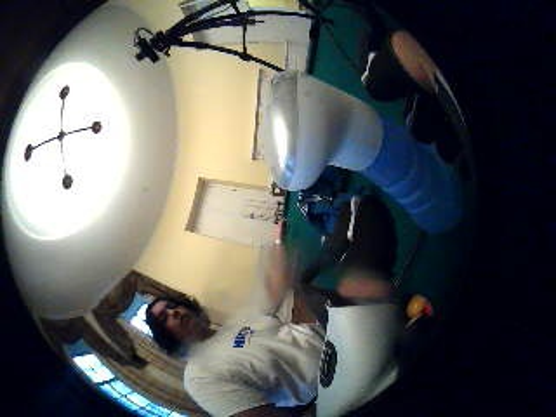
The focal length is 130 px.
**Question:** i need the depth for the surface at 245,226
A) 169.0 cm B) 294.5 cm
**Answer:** B

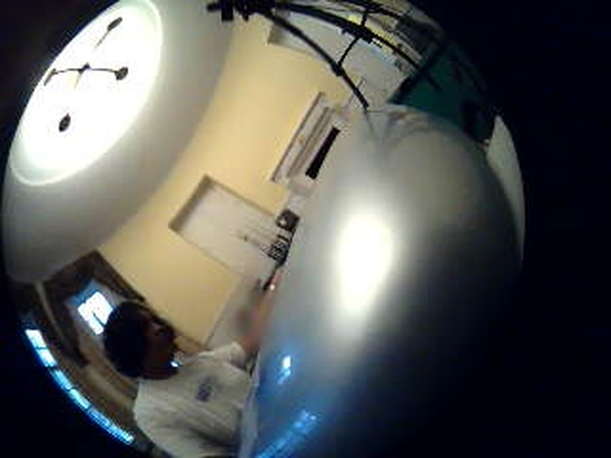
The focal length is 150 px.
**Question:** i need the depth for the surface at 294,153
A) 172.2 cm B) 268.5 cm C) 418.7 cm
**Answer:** B

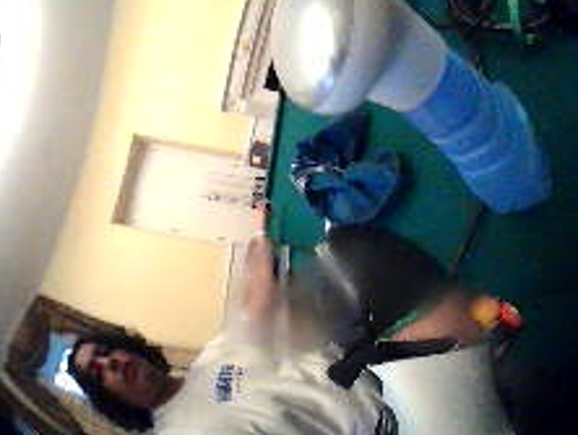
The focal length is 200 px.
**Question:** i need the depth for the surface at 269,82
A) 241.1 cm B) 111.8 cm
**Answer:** A

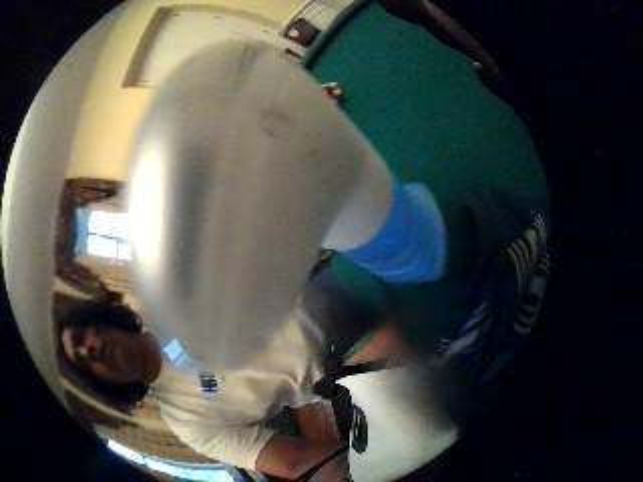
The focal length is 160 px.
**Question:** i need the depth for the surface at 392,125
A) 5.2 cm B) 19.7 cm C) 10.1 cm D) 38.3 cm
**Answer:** B

